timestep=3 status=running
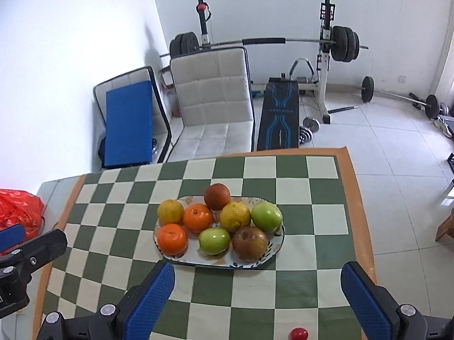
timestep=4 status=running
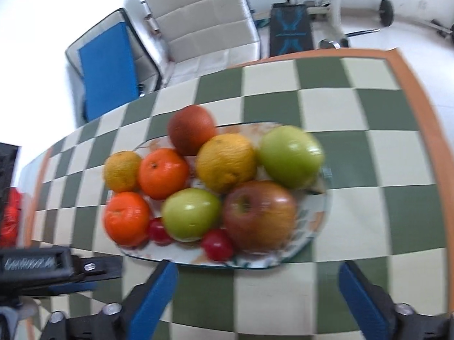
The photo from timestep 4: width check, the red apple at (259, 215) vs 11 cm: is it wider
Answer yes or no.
No
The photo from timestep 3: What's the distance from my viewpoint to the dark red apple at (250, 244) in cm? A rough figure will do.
Around 37 cm.
